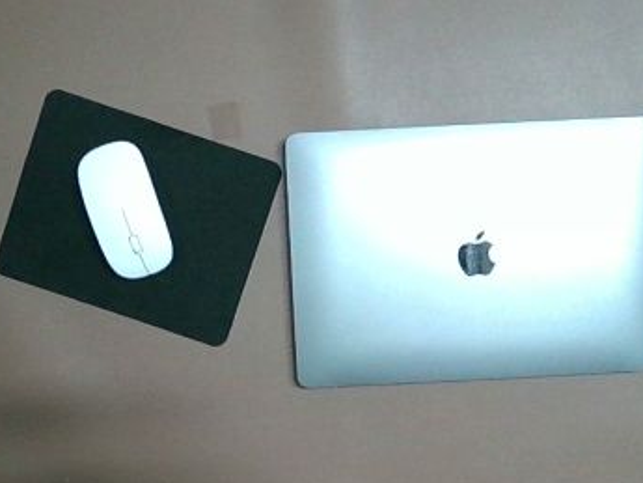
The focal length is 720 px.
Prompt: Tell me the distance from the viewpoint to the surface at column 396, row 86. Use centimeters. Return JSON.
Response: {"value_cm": 61.3}

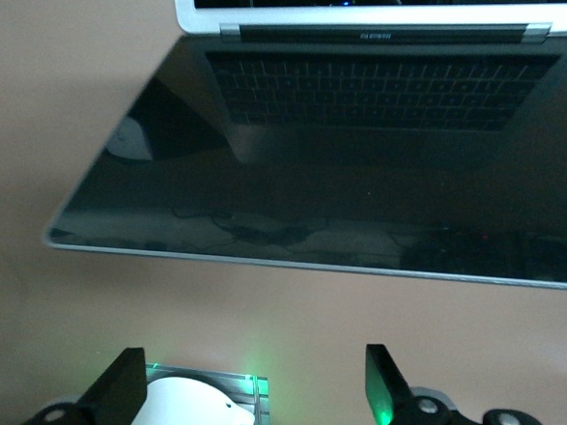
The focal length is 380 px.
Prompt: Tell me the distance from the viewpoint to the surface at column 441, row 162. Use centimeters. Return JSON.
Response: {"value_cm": 17.8}

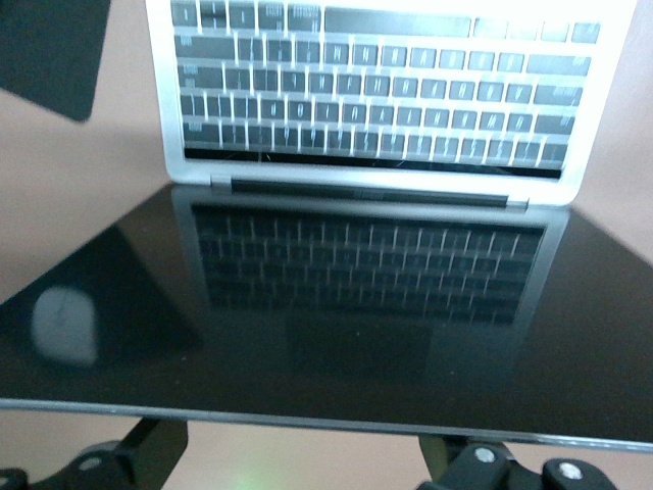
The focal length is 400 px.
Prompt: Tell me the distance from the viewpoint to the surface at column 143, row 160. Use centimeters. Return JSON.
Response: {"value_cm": 30.0}

